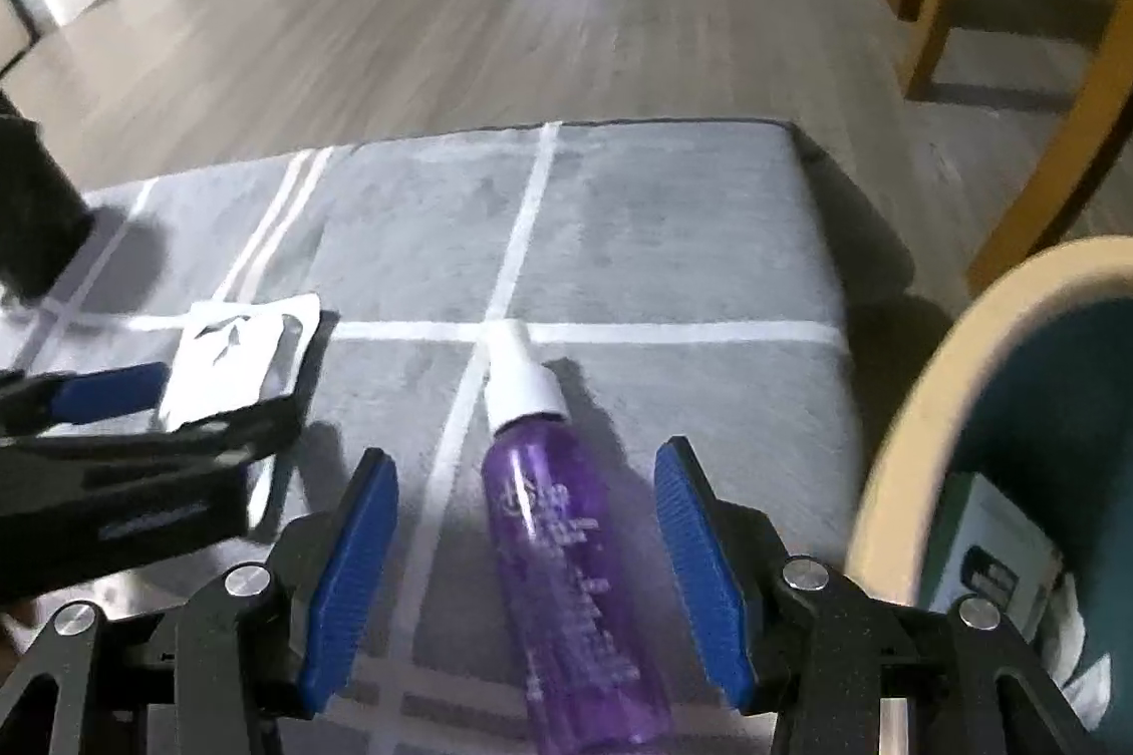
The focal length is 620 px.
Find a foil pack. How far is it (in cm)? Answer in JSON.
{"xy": [238, 362], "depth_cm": 22.0}
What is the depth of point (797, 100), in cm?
61.9
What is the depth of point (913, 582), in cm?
10.6
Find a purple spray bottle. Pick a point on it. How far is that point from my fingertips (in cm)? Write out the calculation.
Where the fingertips would meet: at (536, 475), depth ~ 12.9 cm
Purple spray bottle: at (569, 598), depth ~ 12.6 cm
Ahead = object depth - fingertip depth = 12.6 - 12.9 = -0.3 cm
Right of the fingertips ~ 0.7 cm
Down from the fingertips ~ 2.8 cm
Total distance = sqrt(ahead**2 + right**2 + down**2) = sqrt((-0.3)**2 + 0.7**2 + 2.8**2) = 2.9 cm
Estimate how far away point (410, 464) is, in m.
0.188
